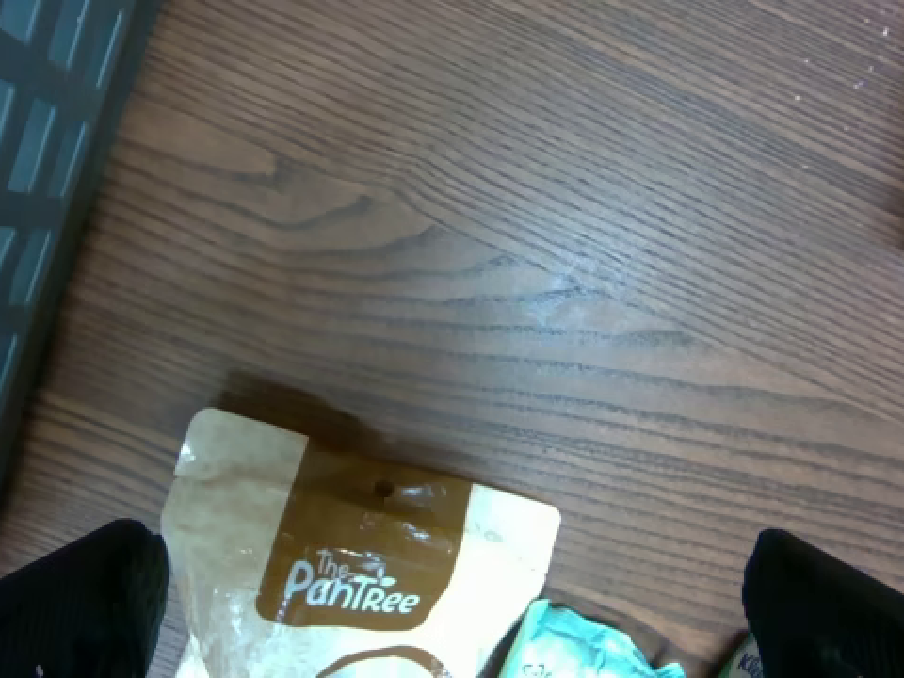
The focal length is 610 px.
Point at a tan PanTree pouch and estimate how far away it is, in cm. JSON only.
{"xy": [360, 564], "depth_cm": 22.7}
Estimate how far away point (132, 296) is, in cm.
24.4
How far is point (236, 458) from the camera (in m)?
0.23
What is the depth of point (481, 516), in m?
0.25
